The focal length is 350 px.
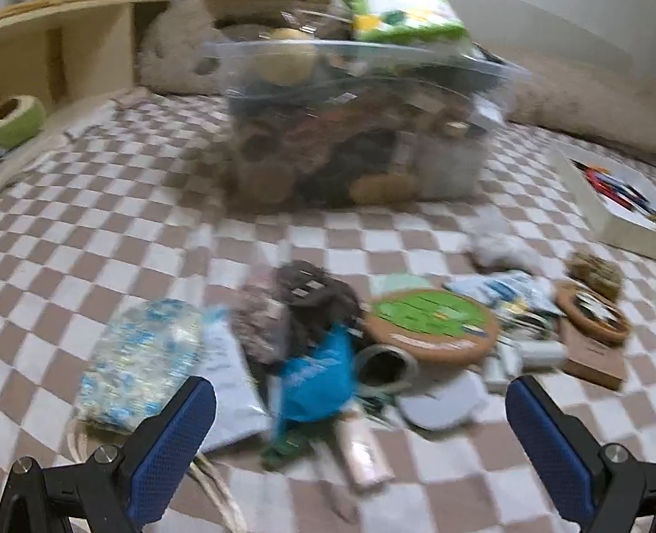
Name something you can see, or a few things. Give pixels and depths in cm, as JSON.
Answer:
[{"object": "blue pouch", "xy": [317, 385], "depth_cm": 18.2}, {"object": "green disc", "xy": [432, 322], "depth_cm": 22.2}]

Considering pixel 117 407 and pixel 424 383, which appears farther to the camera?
pixel 424 383

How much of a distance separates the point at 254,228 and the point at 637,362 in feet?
1.383

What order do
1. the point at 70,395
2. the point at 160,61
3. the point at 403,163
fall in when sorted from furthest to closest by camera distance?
the point at 160,61, the point at 403,163, the point at 70,395

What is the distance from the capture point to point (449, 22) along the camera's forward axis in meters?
0.260

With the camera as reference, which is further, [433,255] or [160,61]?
[160,61]

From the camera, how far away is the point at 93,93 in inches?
28.48

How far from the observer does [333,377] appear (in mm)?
180

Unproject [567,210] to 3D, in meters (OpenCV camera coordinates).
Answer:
(0.370, -0.092, 0.447)

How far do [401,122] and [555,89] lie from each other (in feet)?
2.328

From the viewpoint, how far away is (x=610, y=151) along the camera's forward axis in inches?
29.36

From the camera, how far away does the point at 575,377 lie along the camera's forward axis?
221mm

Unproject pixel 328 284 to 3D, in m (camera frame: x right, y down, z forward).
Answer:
(0.001, 0.013, 0.240)

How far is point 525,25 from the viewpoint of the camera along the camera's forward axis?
2.749ft

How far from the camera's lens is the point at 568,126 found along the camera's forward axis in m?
0.747

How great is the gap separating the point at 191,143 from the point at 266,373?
44.0 centimetres

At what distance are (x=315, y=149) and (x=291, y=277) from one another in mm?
180

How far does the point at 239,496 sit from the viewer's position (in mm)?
158
